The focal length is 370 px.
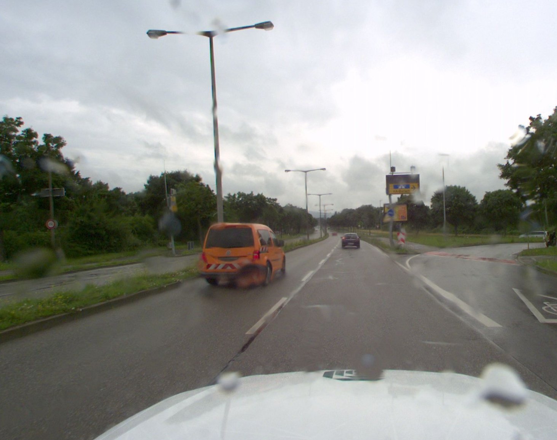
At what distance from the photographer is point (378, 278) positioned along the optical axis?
11447 millimetres

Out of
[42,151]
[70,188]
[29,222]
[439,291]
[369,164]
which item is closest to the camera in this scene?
[439,291]

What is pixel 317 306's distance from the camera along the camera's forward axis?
754 cm

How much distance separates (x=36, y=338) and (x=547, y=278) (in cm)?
1287

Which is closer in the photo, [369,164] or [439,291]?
[439,291]

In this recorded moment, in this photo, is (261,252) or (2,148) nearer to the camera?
(261,252)

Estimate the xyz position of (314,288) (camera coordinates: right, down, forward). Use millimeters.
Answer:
(1042, 1842, 9971)

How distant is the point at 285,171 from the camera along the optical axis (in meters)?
51.9

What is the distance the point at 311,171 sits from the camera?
5144 centimetres

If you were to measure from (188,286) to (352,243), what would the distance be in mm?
22750

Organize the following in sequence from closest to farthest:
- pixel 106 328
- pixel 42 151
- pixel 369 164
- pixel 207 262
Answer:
pixel 106 328 → pixel 207 262 → pixel 369 164 → pixel 42 151

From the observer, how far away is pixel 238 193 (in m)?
73.9

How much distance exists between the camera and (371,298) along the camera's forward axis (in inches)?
314

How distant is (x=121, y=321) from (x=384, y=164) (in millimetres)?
24270

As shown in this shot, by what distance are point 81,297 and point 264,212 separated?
67481mm

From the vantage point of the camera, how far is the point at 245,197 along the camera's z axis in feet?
241

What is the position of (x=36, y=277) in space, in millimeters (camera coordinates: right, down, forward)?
(-10501, 2600, 18898)

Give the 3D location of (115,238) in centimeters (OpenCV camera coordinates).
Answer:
(-1734, 208, 4512)

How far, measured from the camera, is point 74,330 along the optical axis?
6.60 metres

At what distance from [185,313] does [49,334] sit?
6.61 ft

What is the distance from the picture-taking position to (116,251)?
45103 millimetres

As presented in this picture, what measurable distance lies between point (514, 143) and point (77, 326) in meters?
31.3

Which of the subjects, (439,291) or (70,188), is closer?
(439,291)
